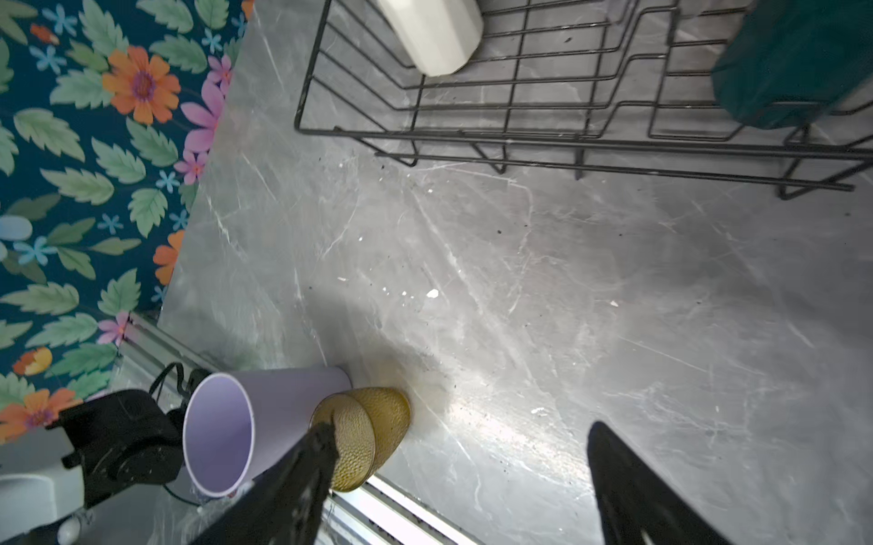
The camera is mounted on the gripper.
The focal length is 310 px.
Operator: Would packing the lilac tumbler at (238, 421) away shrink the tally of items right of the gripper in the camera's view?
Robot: no
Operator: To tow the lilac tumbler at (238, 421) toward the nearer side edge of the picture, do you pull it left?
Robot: yes
